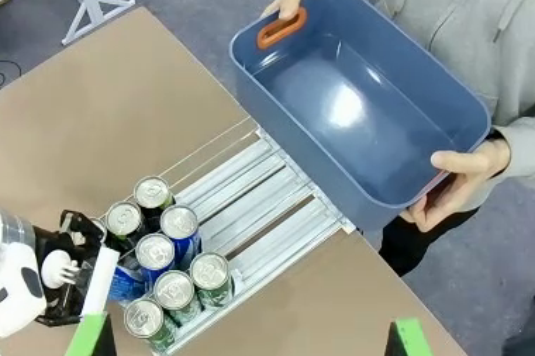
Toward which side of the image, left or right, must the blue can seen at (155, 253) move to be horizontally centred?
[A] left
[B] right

[B] right

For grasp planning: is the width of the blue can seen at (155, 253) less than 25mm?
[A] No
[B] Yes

[A] No

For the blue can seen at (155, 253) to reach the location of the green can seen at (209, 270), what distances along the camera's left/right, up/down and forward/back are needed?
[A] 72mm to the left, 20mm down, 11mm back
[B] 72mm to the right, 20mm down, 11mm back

[B] 72mm to the right, 20mm down, 11mm back

